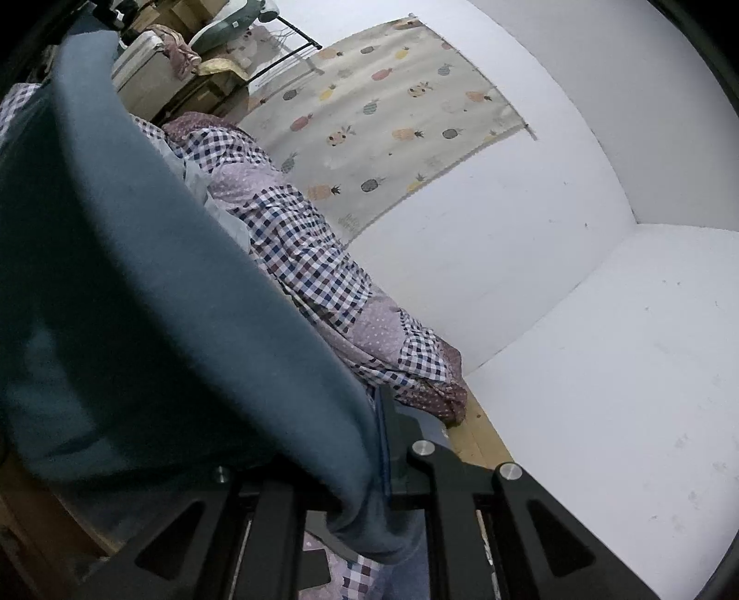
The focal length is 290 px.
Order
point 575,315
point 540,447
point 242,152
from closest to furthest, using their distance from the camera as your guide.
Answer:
point 540,447 → point 242,152 → point 575,315

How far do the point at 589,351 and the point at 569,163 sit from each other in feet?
4.313

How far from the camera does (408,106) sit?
1339mm

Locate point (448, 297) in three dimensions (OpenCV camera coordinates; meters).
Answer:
(0.491, -0.137, 1.616)

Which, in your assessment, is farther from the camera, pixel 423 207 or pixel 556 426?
pixel 423 207

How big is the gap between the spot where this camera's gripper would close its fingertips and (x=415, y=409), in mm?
1170

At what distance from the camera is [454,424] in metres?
1.288

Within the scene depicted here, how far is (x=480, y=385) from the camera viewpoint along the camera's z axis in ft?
5.080

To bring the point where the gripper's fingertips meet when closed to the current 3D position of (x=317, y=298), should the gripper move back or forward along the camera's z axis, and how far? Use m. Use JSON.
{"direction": "forward", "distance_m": 0.951}

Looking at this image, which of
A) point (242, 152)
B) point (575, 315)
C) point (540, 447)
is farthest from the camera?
point (575, 315)

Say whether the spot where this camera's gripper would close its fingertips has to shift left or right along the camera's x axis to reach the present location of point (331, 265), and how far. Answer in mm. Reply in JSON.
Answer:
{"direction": "left", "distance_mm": 132}

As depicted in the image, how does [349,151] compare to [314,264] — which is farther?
[349,151]

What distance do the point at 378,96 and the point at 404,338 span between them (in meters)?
1.441

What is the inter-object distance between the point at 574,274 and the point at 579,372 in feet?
2.868

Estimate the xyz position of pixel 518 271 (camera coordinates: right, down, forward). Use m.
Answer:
(0.954, -0.309, 1.564)

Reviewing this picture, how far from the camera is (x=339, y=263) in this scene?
116.9cm

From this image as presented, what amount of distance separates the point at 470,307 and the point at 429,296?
0.875 feet

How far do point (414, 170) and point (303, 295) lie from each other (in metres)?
0.990

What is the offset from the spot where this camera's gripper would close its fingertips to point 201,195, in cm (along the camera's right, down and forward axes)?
(-54.1, -45.5, 63.8)

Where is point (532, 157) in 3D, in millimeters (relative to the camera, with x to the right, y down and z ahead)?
(1086, -1056, 1380)

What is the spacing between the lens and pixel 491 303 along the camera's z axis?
161.6 cm

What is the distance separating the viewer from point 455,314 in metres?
1.637

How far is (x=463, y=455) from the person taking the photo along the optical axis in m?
1.088

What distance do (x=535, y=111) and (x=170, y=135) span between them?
2.153 m

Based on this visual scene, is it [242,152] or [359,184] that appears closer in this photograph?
[242,152]

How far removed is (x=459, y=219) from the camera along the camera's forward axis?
4.946ft

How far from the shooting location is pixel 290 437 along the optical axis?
0.066 m
